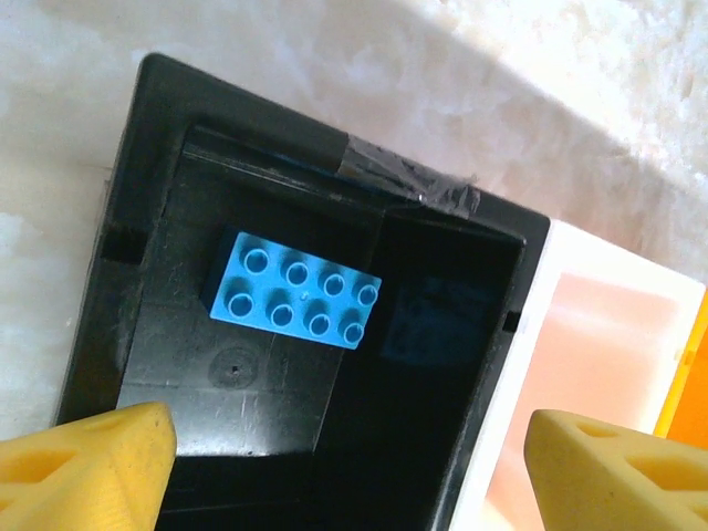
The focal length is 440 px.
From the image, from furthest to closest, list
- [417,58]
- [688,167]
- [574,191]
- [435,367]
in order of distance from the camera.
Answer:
[688,167], [574,191], [417,58], [435,367]

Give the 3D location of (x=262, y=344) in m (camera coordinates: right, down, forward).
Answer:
(-0.035, 0.031, 0.180)

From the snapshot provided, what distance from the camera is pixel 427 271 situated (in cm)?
16.6

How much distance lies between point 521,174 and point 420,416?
14.7cm

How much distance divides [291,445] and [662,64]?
0.314 metres

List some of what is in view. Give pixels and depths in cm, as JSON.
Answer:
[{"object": "light blue eight-stud brick", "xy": [298, 291], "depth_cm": 16.0}]

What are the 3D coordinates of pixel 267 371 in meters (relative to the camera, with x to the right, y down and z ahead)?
(-0.034, 0.043, 0.184)

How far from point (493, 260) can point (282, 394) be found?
0.351 feet

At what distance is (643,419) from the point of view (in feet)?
0.667

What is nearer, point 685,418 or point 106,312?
point 106,312

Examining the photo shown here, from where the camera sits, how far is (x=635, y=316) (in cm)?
22.0

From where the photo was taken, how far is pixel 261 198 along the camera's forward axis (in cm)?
16.6

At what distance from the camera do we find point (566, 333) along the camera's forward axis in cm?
24.1

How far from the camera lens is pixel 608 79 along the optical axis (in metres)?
0.250

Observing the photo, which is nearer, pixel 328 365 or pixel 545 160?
pixel 328 365

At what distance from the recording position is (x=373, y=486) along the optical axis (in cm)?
16.9

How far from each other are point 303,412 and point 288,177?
0.342 feet

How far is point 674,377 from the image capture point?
7.96 inches
